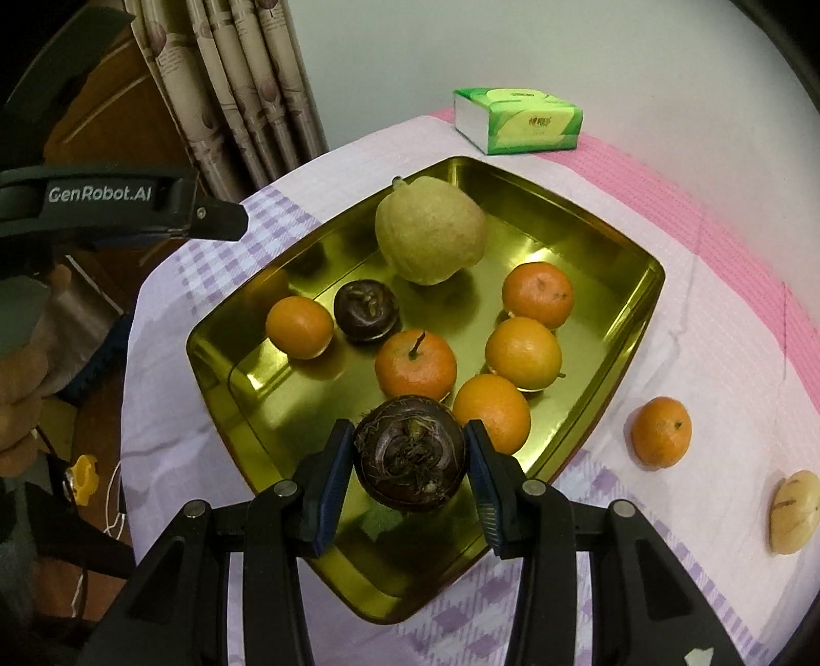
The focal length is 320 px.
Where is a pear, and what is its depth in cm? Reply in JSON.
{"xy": [429, 237], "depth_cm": 16.1}
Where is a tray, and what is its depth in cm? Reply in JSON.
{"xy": [590, 425], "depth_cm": 10.7}
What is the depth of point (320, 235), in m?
0.185
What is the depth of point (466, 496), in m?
0.145
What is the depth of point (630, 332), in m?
0.166
